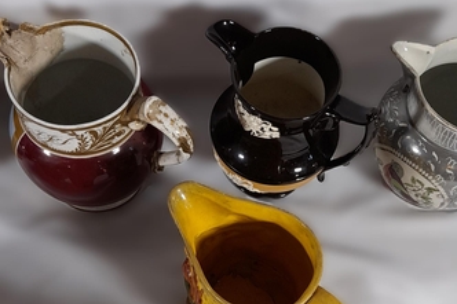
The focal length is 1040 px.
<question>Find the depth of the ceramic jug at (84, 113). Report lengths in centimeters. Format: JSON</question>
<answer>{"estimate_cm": 67.6}</answer>
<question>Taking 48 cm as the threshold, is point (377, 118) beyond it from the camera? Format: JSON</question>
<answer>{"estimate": true}</answer>
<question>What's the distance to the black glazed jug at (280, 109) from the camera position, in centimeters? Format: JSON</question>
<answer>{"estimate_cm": 70.0}</answer>
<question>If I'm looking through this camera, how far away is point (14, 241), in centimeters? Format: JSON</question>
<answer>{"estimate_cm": 73.3}</answer>
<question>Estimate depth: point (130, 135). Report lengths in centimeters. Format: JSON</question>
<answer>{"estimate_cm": 65.8}</answer>
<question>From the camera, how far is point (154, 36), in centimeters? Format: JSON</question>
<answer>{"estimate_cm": 72.9}</answer>
